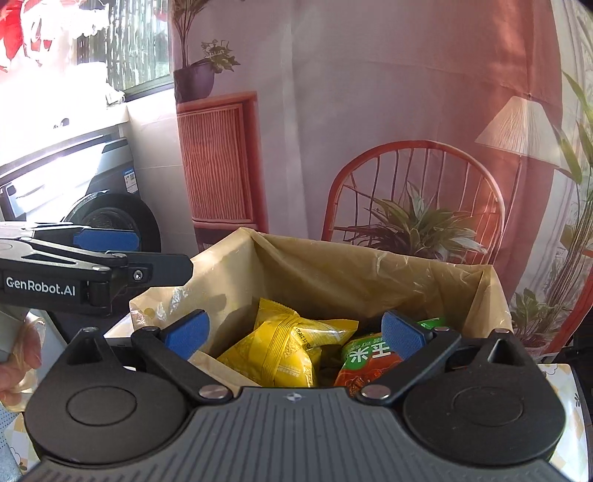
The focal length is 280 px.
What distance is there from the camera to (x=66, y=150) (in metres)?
0.675

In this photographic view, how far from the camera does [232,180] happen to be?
569 mm

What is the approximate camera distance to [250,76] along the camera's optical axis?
45.4 centimetres

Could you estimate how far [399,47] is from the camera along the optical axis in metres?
0.372

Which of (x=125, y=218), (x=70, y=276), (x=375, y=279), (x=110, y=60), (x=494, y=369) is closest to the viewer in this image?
(x=494, y=369)

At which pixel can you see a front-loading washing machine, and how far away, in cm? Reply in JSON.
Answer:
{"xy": [107, 219], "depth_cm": 87.4}

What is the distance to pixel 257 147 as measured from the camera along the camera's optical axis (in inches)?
20.52

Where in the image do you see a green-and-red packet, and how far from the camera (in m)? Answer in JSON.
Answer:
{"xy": [365, 362], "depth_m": 0.203}

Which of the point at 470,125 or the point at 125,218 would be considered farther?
the point at 125,218

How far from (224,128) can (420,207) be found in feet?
1.396

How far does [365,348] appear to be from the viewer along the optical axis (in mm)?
217

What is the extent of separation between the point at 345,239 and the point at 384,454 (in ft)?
1.832

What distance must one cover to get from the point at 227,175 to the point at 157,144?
0.600 meters

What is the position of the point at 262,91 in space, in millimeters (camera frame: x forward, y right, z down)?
(465, -62, -291)

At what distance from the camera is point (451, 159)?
447mm

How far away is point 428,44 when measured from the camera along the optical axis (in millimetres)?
353

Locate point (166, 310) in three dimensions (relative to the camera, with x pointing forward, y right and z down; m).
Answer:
(0.224, -0.114, 0.059)

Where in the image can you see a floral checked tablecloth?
[571,400]

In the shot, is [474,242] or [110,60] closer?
[474,242]

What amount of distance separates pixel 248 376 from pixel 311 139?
0.423 m
